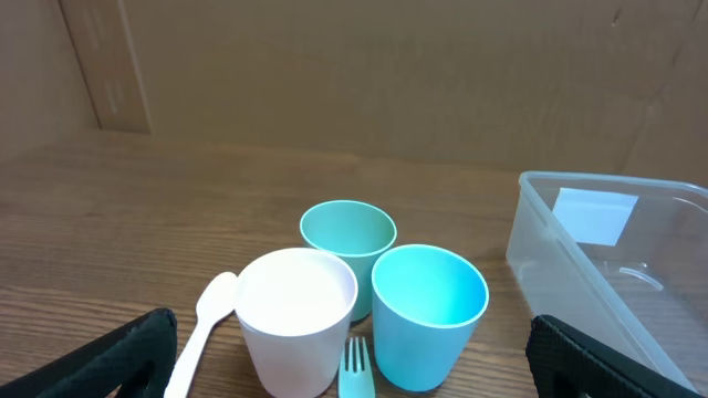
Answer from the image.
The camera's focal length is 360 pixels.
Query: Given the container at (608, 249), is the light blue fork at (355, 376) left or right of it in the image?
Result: Left
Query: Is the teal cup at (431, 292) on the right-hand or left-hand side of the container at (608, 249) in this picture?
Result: Left
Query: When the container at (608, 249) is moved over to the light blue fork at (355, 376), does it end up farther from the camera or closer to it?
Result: Closer
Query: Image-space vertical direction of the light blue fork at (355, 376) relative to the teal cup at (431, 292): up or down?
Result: Down
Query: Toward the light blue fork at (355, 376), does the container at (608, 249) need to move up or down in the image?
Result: Down
